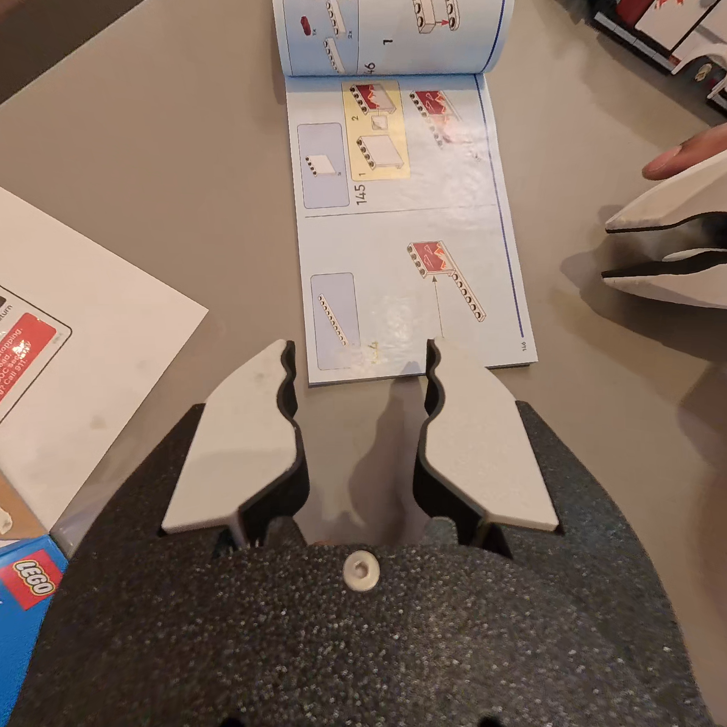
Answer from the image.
estimated depth of the roll at [393, 35]:
166 millimeters
depth at the surface at [87, 64]:
185 millimeters
farther from viewpoint the white laminated sheet at [98, 346] vs the blue box at [23, 590]:
the white laminated sheet
the surface at [718, 285] observed depth:
146 millimeters
the open instruction booklet at [397, 236] depth value:
178 millimeters
